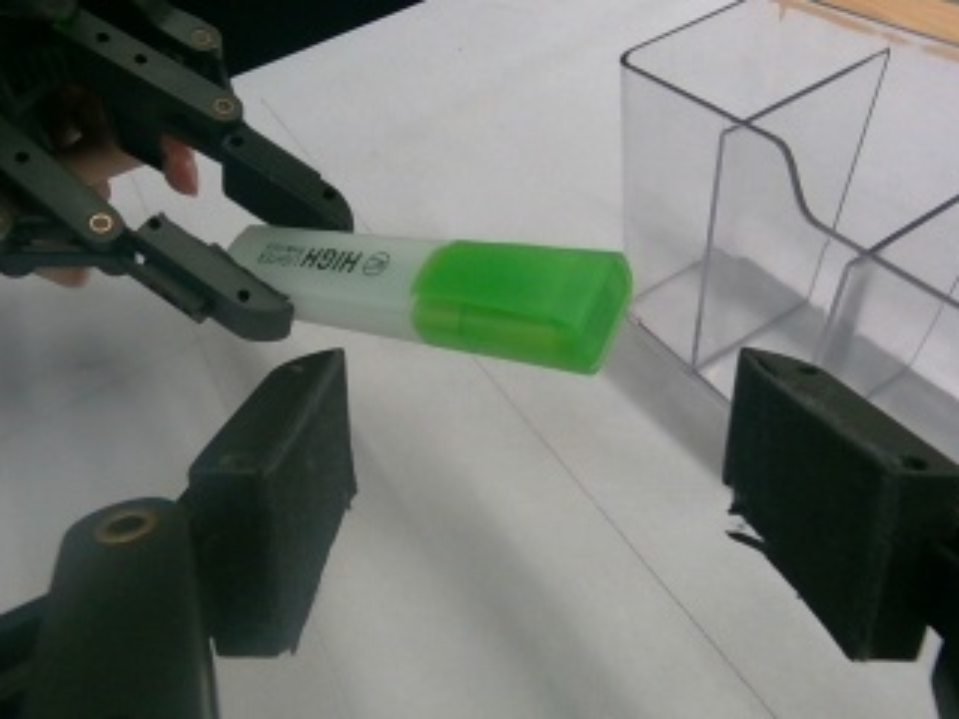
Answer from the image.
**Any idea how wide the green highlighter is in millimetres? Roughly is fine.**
About 23 millimeters across.

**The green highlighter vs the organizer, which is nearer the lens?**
That's the green highlighter.

